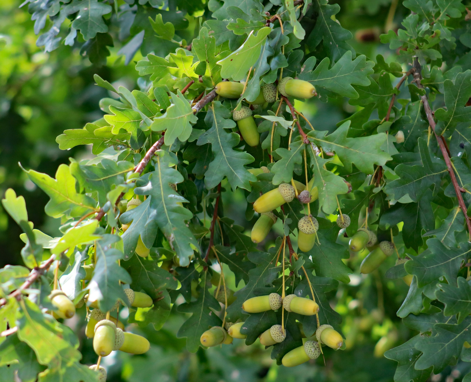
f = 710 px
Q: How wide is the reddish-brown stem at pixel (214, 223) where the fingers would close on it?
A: around 0.003m
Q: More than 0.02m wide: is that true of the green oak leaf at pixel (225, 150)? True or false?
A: true
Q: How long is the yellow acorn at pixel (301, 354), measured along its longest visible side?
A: around 0.028m
